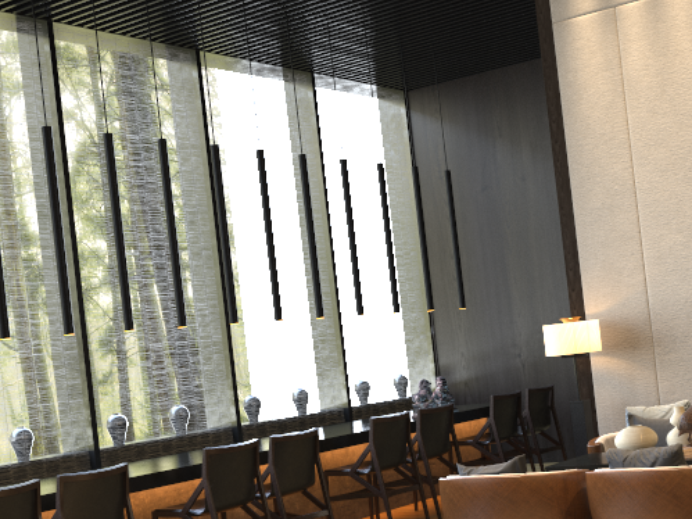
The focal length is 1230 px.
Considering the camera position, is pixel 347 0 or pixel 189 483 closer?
pixel 189 483

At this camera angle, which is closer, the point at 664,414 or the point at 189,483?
the point at 664,414

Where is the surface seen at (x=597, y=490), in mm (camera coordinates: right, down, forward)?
(1168, 1076, 5599)

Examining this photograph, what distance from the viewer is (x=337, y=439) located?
884 cm

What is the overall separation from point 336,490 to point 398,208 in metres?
4.35

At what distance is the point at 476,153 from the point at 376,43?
2.05 metres

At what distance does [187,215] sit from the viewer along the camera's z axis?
34.7ft

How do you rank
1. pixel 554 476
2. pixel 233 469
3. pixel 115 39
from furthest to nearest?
pixel 115 39 → pixel 233 469 → pixel 554 476

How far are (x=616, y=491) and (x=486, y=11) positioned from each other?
5585 mm

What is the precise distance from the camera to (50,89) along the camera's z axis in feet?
30.6

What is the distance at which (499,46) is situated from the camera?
1137 cm

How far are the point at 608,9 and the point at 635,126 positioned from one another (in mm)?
825

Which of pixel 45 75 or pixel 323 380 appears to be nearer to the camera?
pixel 45 75

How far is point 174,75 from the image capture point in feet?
34.0

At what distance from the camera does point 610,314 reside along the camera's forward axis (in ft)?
26.9

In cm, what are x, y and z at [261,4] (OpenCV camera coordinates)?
(-62, -189, 942)

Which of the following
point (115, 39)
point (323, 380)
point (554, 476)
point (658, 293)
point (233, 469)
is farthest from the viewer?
point (323, 380)

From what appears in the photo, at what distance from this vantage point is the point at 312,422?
11.1 metres

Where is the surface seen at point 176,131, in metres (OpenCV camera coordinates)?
(-1.36, -1.04, 10.30)

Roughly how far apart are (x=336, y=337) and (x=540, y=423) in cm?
220

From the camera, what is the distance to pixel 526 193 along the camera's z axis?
473 inches

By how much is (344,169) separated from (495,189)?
2744mm

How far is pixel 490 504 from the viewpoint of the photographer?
5.88 metres
